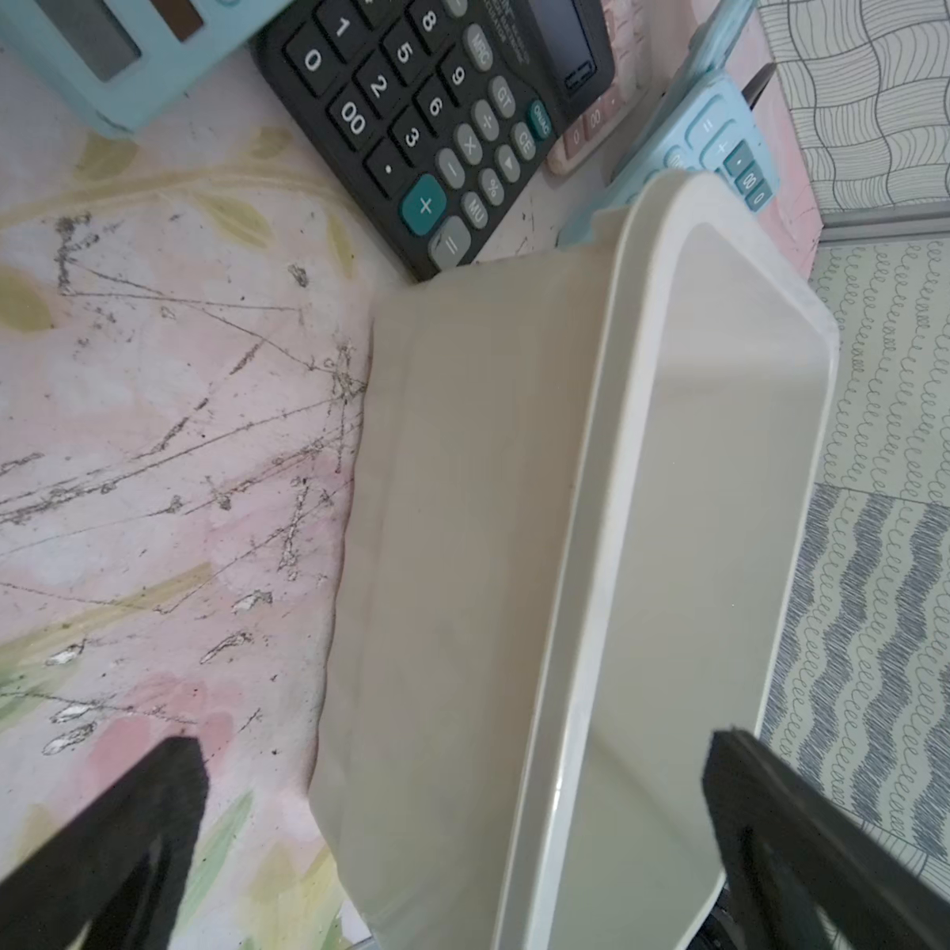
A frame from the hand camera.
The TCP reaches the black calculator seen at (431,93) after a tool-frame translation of 0.4 inches left, 4.6 inches up and 7.9 inches forward.
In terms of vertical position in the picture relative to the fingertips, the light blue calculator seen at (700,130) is further up.
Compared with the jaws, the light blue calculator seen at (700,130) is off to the right.
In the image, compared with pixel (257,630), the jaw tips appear lower.
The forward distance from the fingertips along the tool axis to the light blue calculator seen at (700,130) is 10.4 inches.
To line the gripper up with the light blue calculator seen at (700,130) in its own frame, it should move 5.1 inches right and 4.2 inches up.
